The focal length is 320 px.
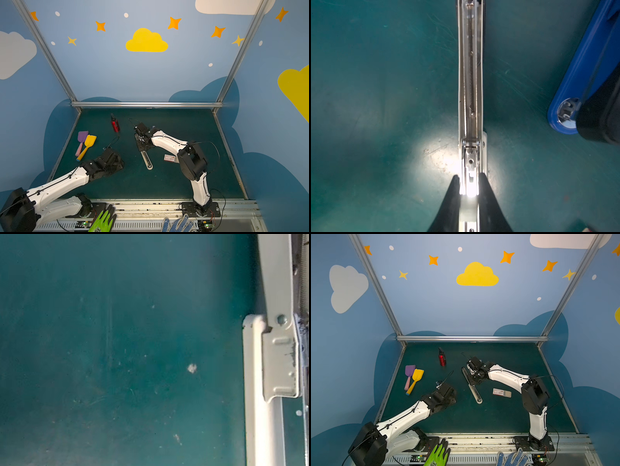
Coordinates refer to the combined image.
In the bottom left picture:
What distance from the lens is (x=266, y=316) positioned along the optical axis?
212mm

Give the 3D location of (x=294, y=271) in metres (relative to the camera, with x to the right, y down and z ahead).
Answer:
(0.075, -0.039, 0.205)

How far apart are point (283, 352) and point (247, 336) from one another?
0.022 metres

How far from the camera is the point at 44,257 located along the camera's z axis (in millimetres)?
145

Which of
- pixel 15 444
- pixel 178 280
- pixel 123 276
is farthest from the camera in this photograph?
pixel 178 280

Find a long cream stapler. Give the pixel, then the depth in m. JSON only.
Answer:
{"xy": [268, 429], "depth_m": 0.212}

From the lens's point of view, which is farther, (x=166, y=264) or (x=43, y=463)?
(x=166, y=264)

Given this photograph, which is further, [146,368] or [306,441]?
[306,441]

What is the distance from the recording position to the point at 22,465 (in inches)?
5.24

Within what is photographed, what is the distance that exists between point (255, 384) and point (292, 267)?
0.064 metres

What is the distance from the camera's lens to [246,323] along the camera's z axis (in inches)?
8.37

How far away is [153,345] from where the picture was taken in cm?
17.8

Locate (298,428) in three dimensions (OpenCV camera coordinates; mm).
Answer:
(81, 44, 202)

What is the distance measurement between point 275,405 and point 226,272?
0.081m

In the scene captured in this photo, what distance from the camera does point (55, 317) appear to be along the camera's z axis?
0.146 metres

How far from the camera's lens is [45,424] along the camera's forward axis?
141mm

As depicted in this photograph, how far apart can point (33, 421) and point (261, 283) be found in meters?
0.160

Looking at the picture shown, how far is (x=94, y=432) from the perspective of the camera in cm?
15.5
